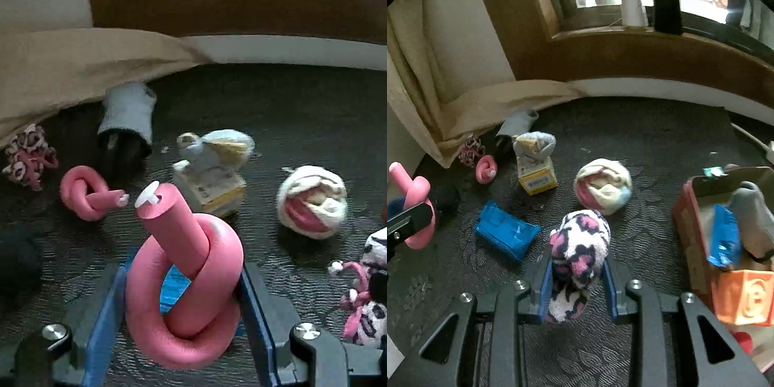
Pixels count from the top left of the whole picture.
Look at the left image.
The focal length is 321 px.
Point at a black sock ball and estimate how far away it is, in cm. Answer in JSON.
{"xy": [10, 258], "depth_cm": 23.5}
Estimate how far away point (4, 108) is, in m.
0.33
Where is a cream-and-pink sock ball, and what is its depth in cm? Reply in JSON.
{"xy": [311, 198], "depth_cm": 26.6}
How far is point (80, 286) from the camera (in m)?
0.26
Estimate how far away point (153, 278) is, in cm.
11.5
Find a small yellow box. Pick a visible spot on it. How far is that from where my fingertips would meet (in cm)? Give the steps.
Where the fingertips would meet: pixel (180, 270), depth ≈ 13.1 cm
Small yellow box: pixel (213, 186), depth ≈ 26.8 cm
Ahead = object depth - fingertip depth = 26.8 - 13.1 = 13.7 cm
Right of the fingertips ≈ 2.7 cm
Down from the fingertips ≈ -3.6 cm
Total distance = √(ahead² + right² + down²) = √(13.7² + 2.7² + (-3.6)²) = 14.4 cm
